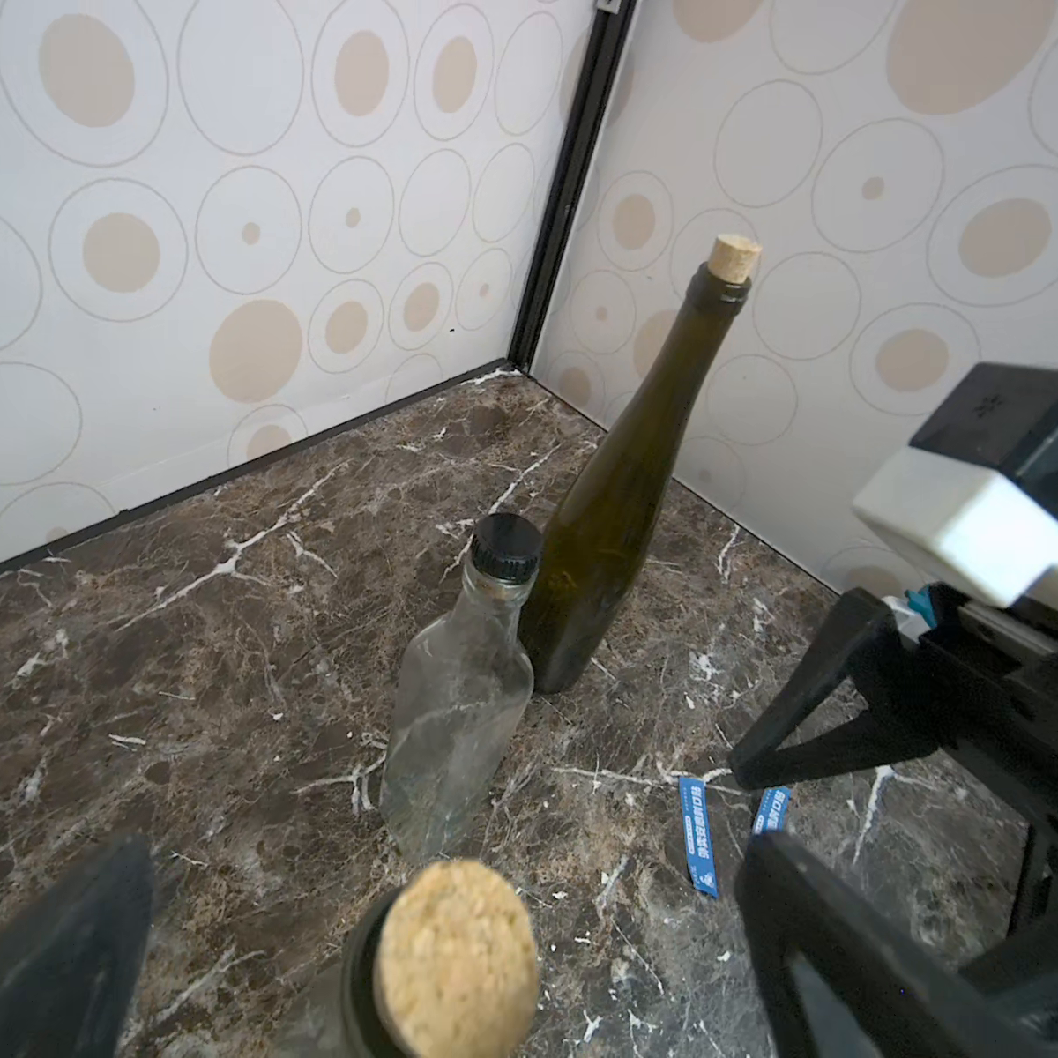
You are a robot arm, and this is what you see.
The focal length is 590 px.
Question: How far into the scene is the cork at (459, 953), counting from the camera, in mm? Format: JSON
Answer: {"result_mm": 80}

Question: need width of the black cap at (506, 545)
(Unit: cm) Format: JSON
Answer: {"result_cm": 3}

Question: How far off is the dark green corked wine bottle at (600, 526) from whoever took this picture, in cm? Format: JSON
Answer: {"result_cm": 39}

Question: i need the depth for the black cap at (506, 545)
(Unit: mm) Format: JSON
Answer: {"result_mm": 231}

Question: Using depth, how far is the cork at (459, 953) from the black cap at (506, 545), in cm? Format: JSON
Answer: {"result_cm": 16}

